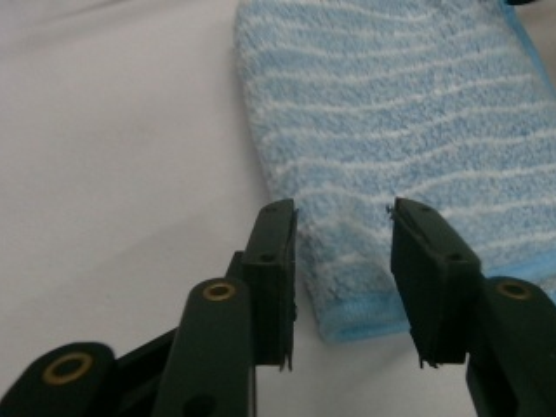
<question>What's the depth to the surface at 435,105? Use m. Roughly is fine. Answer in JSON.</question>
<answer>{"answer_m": 0.17}</answer>
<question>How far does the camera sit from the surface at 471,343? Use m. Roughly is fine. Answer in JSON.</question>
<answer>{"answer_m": 0.07}</answer>
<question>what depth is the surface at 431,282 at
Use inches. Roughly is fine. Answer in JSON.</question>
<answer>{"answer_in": 3}</answer>
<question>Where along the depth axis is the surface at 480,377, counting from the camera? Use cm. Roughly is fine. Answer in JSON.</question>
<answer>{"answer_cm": 6}</answer>
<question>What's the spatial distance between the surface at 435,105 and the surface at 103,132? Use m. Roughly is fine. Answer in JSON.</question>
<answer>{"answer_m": 0.14}</answer>
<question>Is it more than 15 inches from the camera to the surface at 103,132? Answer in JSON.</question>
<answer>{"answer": false}</answer>
